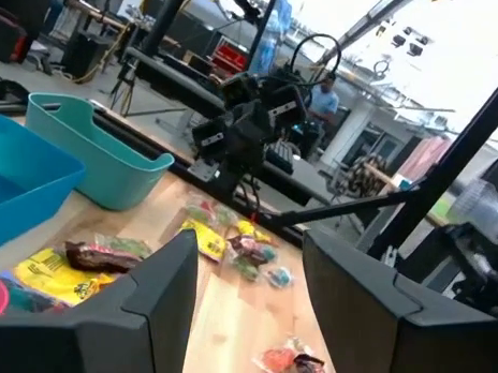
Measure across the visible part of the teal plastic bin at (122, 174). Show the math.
Physical size ~ 18.9 cm
Edges: (27, 110), (150, 189)
Size in pixels = sqrt((150 - 27)**2 + (189 - 110)**2) = 146 px
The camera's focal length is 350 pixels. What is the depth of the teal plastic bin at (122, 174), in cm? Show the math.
Distance = focal length * physical size / size in pixels = 350 * 18.9 / 146 = 45.3 cm
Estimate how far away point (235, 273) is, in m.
0.508
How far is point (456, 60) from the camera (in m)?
3.825
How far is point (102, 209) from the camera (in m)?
0.467
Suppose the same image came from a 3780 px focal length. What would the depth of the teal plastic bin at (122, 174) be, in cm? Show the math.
Distance = focal length * physical size / size in pixels = 3780 * 18.9 / 146 = 489.3 cm
